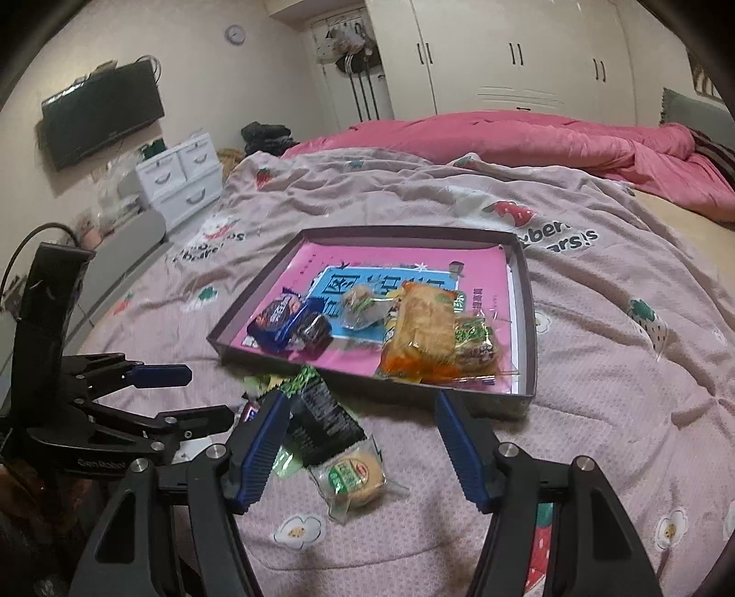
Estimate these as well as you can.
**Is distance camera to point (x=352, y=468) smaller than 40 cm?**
yes

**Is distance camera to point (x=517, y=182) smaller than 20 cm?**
no

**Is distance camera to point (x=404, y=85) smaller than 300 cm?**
yes

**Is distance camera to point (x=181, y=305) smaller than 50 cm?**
yes

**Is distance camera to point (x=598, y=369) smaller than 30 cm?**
yes

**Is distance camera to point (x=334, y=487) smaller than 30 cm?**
yes

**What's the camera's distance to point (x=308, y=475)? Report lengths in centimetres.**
18.2 cm

